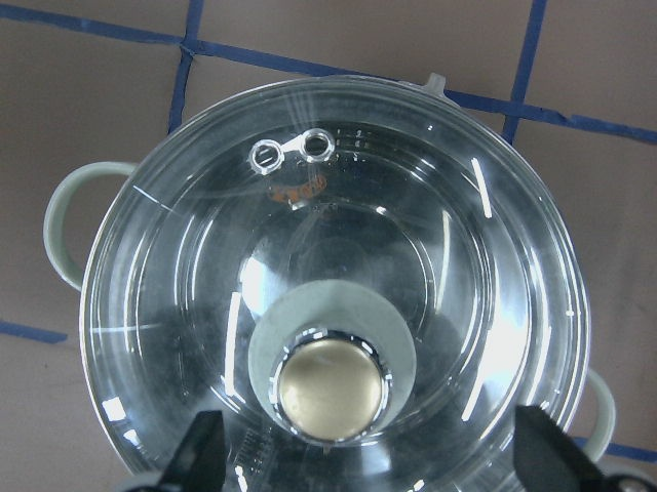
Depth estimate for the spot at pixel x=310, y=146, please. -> 21.7 cm.
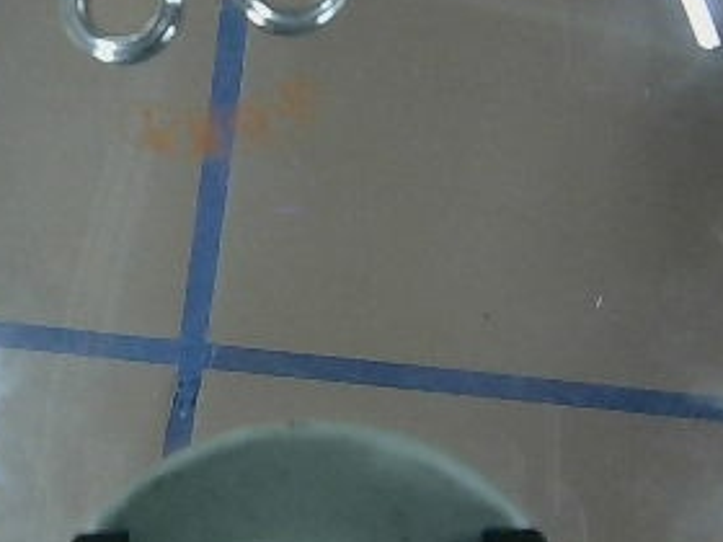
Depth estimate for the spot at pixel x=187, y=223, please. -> 42.2 cm.
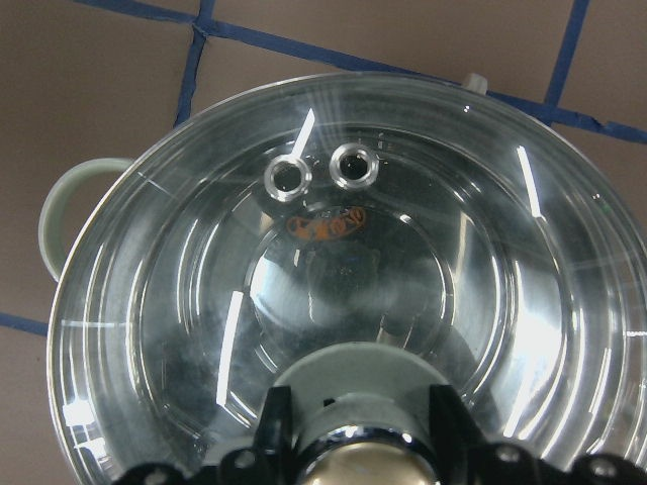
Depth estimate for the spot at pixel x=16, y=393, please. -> 35.2 cm.
